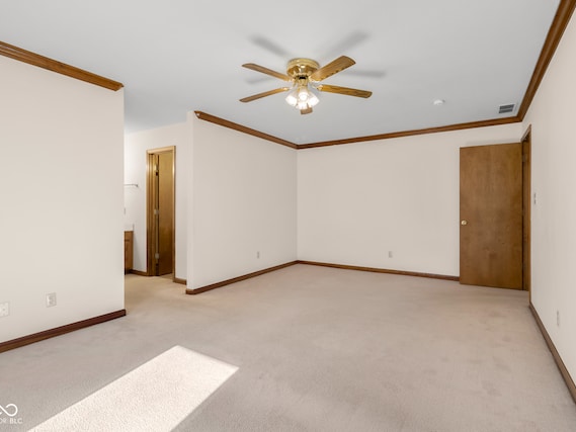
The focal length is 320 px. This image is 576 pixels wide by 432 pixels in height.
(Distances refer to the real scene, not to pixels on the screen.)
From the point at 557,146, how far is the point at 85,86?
4216 millimetres

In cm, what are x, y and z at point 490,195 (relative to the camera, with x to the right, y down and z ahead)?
(294, -29, 460)

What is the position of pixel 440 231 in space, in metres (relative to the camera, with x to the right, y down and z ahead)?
(2.49, 0.25, 5.18)

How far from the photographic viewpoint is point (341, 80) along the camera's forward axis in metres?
3.30

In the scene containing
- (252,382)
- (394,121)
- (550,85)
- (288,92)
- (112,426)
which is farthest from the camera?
(394,121)

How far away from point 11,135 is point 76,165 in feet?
1.71

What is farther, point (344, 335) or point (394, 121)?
point (394, 121)

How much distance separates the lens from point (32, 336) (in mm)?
2866

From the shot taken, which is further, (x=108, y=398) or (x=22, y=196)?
(x=22, y=196)

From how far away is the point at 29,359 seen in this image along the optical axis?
101 inches

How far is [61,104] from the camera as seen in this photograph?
3.06m

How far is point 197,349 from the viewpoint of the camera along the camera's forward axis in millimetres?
2701

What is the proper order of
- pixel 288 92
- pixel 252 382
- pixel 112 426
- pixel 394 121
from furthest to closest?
1. pixel 394 121
2. pixel 288 92
3. pixel 252 382
4. pixel 112 426

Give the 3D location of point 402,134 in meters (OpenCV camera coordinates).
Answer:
(1.95, -1.39, 5.43)

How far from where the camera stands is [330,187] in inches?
248

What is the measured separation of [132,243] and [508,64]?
231 inches

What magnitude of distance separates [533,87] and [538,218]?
1.35 metres

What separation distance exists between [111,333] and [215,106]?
111 inches

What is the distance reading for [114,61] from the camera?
295cm

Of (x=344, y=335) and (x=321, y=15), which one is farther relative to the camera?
(x=344, y=335)

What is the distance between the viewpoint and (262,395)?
2033 mm

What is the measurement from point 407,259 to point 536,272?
2230 millimetres

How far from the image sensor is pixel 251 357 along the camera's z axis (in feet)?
8.36
